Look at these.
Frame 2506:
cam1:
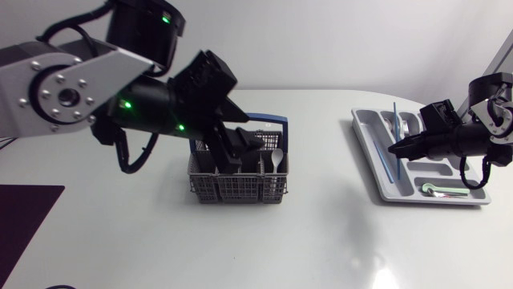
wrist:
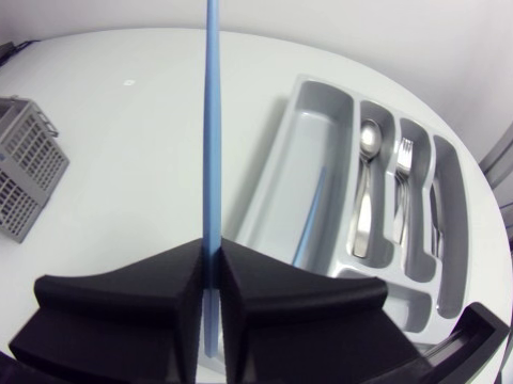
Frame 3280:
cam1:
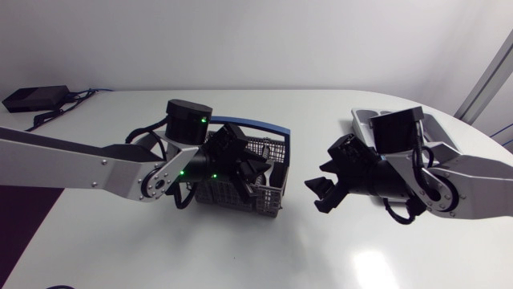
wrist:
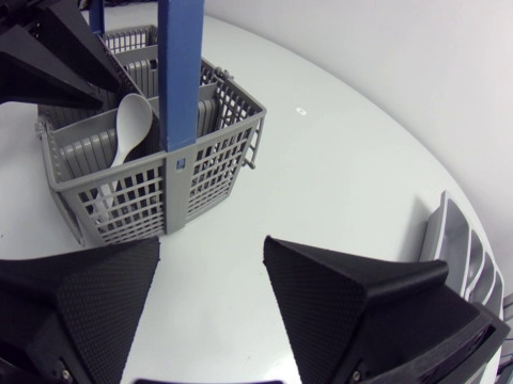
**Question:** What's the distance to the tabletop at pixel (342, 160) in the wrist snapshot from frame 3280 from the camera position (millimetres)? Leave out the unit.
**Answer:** 360

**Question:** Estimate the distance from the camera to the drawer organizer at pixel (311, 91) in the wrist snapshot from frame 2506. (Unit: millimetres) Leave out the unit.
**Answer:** 316

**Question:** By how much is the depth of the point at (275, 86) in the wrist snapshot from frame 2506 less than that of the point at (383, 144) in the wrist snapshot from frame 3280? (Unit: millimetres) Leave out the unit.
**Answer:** 58

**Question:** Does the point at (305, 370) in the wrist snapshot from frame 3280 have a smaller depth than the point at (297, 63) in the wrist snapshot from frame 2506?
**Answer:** Yep.

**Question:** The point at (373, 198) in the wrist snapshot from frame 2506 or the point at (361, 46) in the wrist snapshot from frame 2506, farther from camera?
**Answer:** point at (361, 46) in the wrist snapshot from frame 2506

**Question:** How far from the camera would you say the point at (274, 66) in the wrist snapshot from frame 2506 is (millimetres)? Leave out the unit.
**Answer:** 415

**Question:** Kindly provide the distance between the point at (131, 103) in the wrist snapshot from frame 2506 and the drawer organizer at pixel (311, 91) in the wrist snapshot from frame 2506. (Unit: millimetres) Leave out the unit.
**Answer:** 278

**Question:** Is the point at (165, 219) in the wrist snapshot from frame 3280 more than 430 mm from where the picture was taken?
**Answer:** Nope.

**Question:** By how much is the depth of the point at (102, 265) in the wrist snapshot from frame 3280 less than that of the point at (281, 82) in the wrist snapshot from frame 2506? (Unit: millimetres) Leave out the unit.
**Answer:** 334

